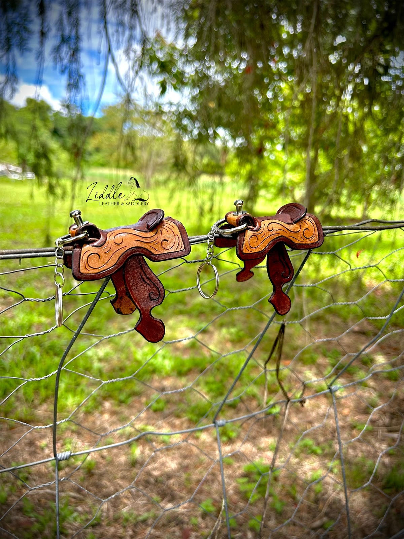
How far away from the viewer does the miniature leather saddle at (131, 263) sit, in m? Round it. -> It's 0.31 m away.
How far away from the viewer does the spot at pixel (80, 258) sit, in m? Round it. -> It's 0.28 m away.
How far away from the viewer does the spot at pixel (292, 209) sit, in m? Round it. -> It's 0.37 m away.
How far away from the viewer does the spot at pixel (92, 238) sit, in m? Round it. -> It's 0.29 m away.
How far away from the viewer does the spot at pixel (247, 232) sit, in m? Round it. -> It's 0.33 m away.
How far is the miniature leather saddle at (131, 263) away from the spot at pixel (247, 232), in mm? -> My estimate is 86 mm.
